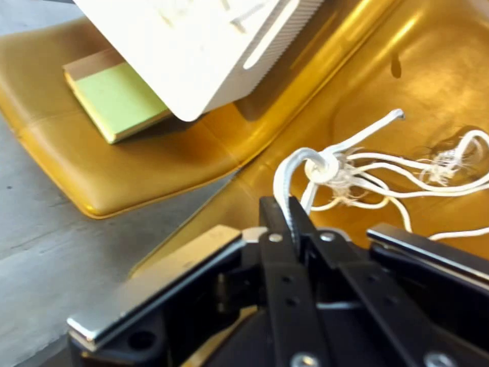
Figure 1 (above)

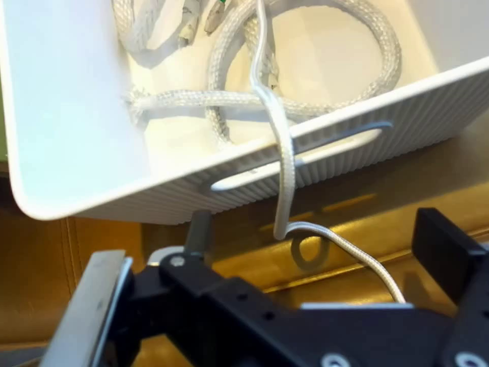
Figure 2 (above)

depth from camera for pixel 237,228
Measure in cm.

32.3 cm

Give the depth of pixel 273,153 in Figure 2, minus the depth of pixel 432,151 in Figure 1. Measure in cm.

-30.6 cm

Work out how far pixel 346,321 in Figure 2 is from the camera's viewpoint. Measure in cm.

8.9 cm

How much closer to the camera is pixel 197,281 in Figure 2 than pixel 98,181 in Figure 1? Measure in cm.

38.7 cm

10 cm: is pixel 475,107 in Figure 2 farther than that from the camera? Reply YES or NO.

YES

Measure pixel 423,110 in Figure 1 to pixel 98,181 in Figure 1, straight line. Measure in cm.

43.2 cm

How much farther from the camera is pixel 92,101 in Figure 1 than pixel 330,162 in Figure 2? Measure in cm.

28.1 cm

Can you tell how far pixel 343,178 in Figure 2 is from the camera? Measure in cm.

31.1 cm

